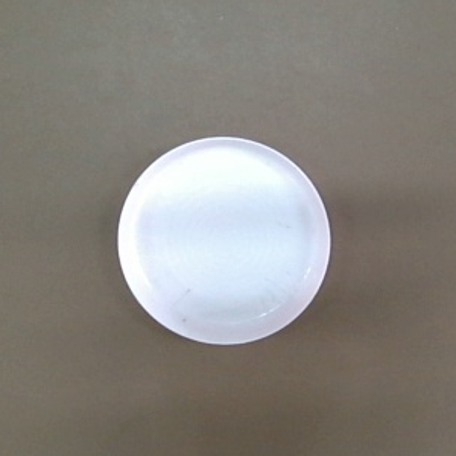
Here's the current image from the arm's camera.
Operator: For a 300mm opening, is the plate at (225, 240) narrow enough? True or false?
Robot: true
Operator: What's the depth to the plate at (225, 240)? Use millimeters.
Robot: 529mm
